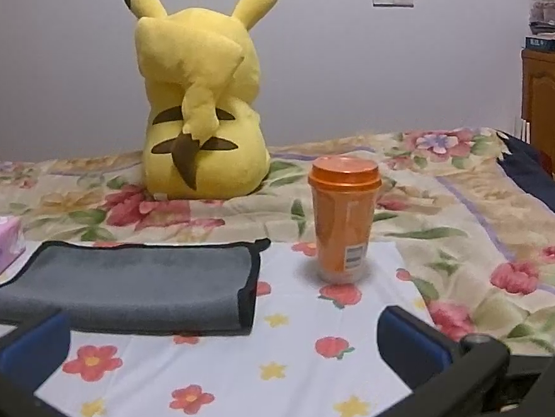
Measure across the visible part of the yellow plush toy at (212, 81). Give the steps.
Real span ≈ 35.6 cm
Endpoints: (206, 10), (223, 199)
Span in the image = √((223 − 206)² + (199 − 10)²) = 190 px
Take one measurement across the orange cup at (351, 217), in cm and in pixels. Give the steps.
Real span ≈ 6.4 cm
Endpoints: (315, 222), (372, 215)
Span in the image = √((372 − 315)² + (222 − 215)²) = 57 px
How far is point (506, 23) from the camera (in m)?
1.580
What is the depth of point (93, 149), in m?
1.924
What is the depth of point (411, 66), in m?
1.708
